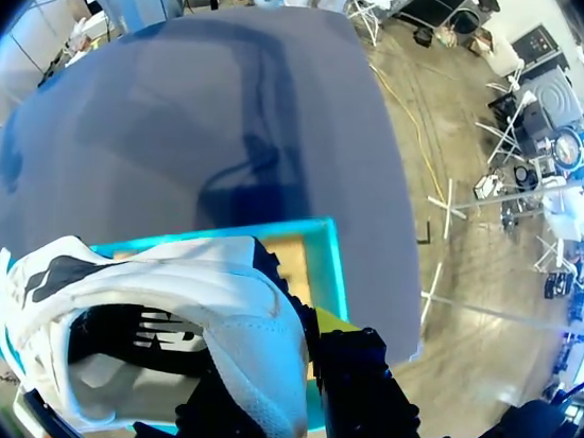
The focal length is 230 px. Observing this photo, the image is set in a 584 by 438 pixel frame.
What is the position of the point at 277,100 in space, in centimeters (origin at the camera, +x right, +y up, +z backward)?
(-3.0, 23.5, -40.0)

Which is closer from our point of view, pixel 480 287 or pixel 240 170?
pixel 240 170

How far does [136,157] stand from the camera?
34.5 cm

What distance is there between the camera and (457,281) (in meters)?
1.329

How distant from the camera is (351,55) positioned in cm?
44.7

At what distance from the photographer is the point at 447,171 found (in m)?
1.396

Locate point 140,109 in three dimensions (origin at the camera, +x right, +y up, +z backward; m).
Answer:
(-0.321, 0.231, -0.353)

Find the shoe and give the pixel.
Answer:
(174, 314)

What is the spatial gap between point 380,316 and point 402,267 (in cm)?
10.8

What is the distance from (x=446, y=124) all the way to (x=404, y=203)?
1690 mm

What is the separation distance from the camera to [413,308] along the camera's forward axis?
402mm

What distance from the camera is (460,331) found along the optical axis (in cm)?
130.9

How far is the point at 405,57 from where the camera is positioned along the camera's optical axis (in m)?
1.480

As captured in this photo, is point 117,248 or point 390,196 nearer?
point 117,248

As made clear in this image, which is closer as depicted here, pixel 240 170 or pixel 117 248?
pixel 117 248

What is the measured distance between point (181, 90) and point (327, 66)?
33.0 cm

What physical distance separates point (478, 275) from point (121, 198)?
2237mm

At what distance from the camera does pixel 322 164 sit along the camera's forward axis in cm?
39.9
